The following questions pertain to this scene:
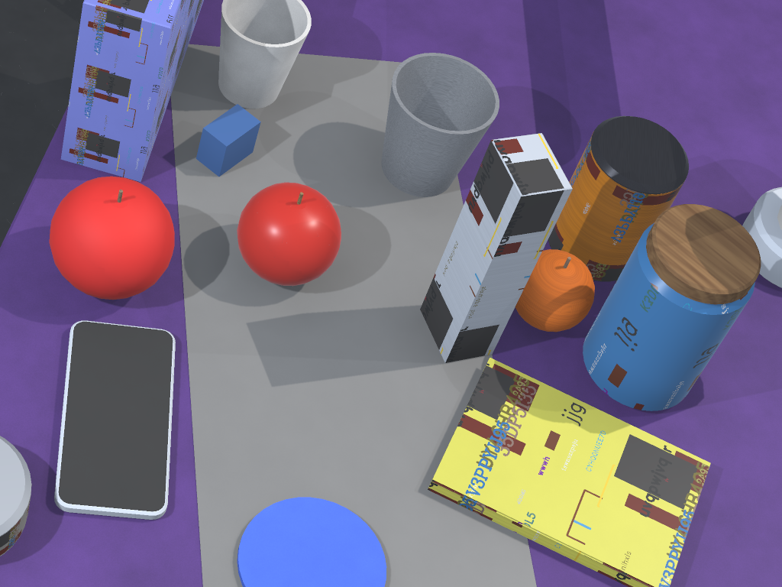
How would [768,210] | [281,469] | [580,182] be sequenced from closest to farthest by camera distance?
[281,469]
[580,182]
[768,210]

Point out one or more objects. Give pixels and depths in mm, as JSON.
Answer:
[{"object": "box", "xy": [495, 245], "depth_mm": 1132}, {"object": "book", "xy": [572, 478], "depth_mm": 1181}]

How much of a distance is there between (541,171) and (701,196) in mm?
327

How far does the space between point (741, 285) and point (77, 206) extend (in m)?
0.44

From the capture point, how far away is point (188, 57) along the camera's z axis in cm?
135.2

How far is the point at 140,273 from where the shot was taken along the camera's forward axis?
115.3 centimetres

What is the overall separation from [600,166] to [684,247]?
10.8 centimetres

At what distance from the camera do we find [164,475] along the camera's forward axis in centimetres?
111.0

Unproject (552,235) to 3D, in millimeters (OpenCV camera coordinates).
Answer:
(121, -43, 1313)

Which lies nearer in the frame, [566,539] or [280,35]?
[566,539]

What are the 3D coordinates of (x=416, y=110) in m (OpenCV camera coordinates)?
(0.019, -0.139, 1.329)

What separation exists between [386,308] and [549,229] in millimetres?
162

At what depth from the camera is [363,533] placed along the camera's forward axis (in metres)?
1.12

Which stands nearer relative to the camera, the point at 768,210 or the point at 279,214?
the point at 279,214

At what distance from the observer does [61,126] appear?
1279 millimetres

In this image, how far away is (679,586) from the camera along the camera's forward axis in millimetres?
1162

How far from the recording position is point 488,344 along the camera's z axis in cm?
123.0

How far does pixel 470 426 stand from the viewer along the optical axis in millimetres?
1186
